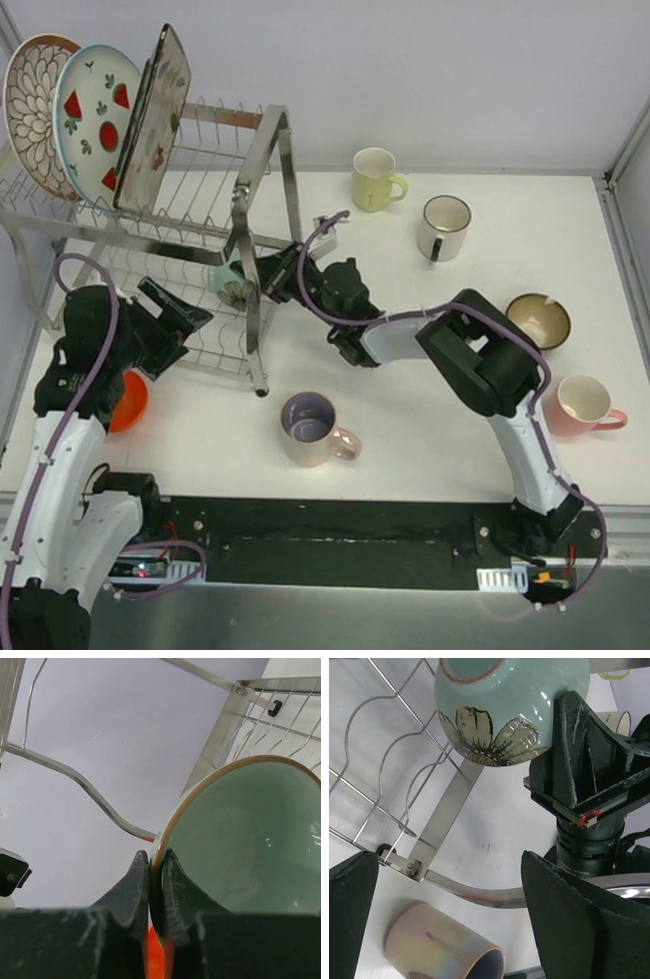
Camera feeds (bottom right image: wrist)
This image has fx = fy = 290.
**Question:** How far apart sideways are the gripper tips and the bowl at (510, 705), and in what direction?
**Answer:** For the bowl at (510, 705): 4.1 cm to the right.

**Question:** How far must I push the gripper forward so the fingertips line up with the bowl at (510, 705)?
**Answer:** About 10.3 cm along the axis.

